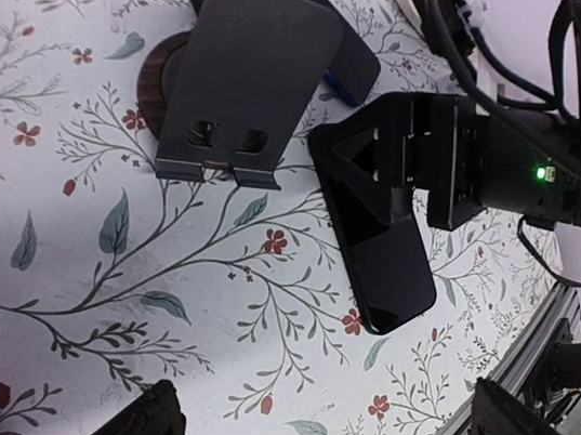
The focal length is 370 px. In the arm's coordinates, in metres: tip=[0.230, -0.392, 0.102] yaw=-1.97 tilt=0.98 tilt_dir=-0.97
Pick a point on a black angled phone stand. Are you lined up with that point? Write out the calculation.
Black angled phone stand: pixel (226, 88)
Going straight down, the gripper lands at: (204, 372)
Error right in the image ≈ -0.020 m (as if seen from straight overhead; perspective puts the point's pixel right of the landing spot)
Error up in the image ≈ 0.126 m
Image right, in the arm's axes = (cos(yaw), sin(yaw)) = (cos(-1.97), sin(-1.97)) = (-0.389, -0.921)
Image up, in the arm's axes = (-sin(yaw), cos(yaw)) = (0.921, -0.389)
Move = error right · image right + error up · image up = -0.020 · (-0.389, -0.921) + 0.126 · (0.921, -0.389) = (0.124, -0.031) m
Target = tip + move = (0.230, -0.392) + (0.124, -0.031) = (0.354, -0.423) m
Length of the move = √(0.124² + (-0.031)²) = 0.128 m
Lined up (within 0.02 m)? 0.128 ≥ 0.02, so no
